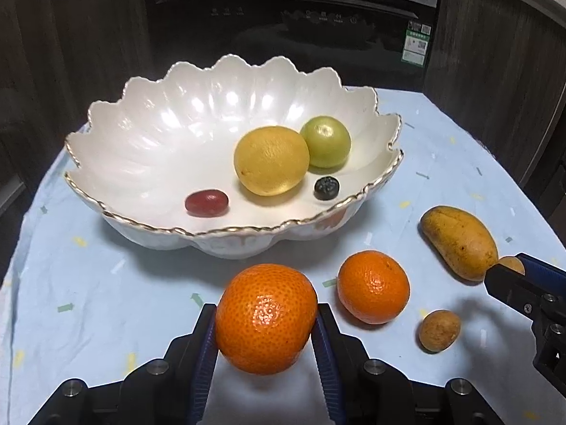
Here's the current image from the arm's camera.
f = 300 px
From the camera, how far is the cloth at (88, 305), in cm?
Approximately 17.6 cm
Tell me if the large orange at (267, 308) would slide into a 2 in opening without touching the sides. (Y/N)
Y
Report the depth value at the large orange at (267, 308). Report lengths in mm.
Approximately 98 mm
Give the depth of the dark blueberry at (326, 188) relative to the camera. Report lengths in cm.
Approximately 23.0 cm
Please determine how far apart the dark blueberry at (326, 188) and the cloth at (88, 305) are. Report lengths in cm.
Approximately 19.9 cm
